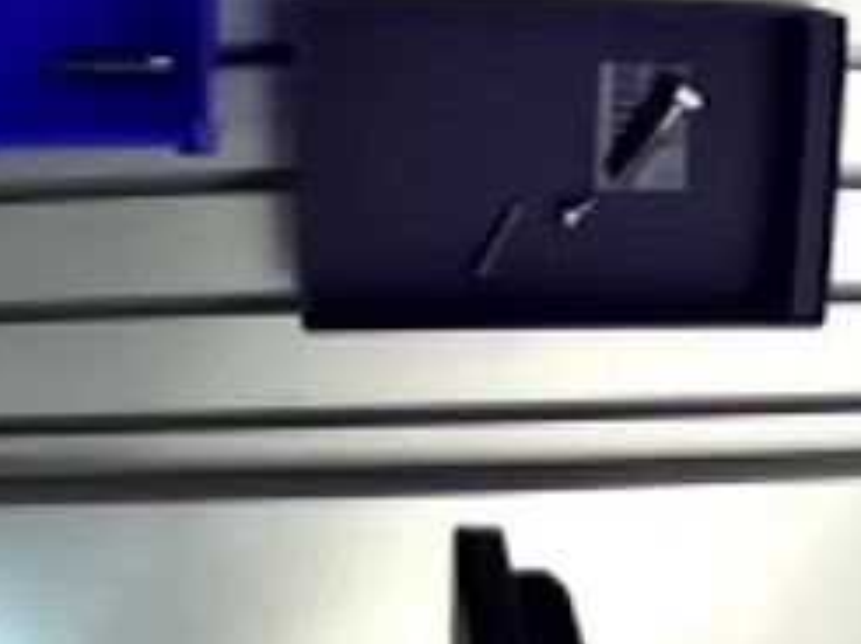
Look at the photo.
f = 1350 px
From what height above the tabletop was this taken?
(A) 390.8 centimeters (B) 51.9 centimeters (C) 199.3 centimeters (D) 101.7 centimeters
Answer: B
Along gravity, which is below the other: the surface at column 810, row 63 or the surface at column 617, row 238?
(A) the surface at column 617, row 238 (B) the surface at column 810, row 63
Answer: A
